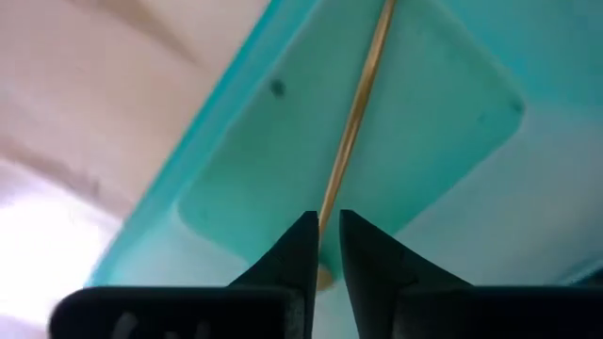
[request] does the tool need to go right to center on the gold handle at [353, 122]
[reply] yep
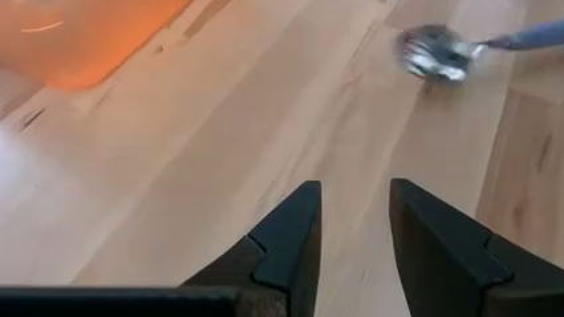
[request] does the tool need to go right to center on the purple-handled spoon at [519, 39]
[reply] yep
